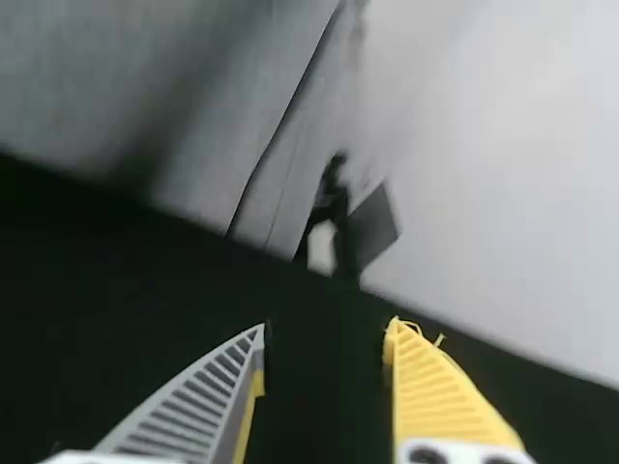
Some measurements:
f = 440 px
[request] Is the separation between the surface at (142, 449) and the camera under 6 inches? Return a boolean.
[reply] true
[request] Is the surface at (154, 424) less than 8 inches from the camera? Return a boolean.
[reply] true
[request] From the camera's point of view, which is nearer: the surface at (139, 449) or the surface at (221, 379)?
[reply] surface at (139, 449)
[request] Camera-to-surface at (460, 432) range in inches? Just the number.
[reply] 3.1
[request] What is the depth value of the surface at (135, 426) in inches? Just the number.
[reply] 3.2
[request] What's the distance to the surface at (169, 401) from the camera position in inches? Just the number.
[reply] 3.5
